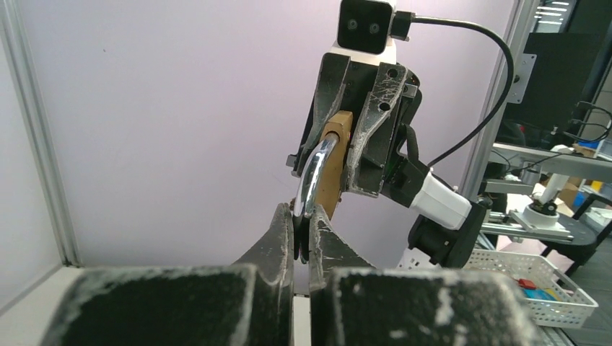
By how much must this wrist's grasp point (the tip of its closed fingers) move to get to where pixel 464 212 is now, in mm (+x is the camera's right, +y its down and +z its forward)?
(241, 40, 323)

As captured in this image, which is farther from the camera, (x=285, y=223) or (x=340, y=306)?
(x=285, y=223)

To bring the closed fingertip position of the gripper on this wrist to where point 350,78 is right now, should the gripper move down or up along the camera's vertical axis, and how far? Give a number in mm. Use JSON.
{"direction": "up", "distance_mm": 87}

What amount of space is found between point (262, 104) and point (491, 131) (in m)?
0.490

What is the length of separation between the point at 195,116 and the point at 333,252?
68.8 centimetres

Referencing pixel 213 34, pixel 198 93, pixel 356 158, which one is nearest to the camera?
pixel 356 158

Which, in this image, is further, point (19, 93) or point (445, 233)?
point (19, 93)

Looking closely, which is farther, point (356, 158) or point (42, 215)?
point (42, 215)

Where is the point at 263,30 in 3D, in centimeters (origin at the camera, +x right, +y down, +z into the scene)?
(-8.9, -29.2, 62.7)

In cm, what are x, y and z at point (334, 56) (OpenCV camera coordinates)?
(1.9, -8.4, 22.0)

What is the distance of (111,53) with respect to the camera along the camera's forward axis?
66.6cm

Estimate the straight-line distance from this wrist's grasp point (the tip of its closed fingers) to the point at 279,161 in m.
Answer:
0.587

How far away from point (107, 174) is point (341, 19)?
77.1 centimetres

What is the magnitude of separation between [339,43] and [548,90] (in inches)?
27.34

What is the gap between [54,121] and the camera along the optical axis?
73.6 centimetres

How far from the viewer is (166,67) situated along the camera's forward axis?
0.669 m

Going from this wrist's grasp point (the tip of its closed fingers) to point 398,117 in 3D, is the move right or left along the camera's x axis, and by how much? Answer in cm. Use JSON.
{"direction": "right", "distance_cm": 6.3}

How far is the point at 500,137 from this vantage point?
76.3 cm

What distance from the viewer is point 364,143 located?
0.554ft

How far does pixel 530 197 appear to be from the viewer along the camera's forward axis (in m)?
1.171

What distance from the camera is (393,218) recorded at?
771mm

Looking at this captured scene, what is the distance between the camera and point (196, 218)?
80.7 centimetres

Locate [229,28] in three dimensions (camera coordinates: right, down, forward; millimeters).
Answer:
(-160, -299, 631)

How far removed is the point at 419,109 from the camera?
2.161 feet

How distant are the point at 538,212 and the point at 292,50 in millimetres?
1053

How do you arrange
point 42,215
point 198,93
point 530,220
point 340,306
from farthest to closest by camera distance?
1. point 530,220
2. point 42,215
3. point 198,93
4. point 340,306

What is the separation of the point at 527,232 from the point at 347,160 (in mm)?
1225
